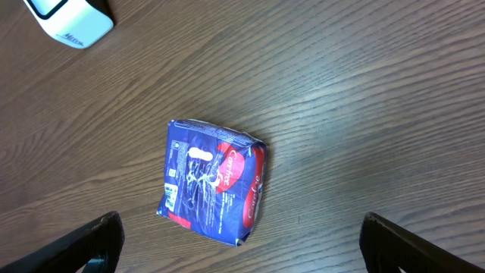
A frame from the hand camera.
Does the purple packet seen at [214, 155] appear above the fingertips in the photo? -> Yes.
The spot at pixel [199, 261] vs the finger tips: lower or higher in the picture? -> In the picture, the spot at pixel [199, 261] appears lower than the finger tips.
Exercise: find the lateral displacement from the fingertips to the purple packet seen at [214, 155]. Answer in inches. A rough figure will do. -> Left 1 inch.
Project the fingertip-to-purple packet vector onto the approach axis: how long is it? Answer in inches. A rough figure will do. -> 7 inches.
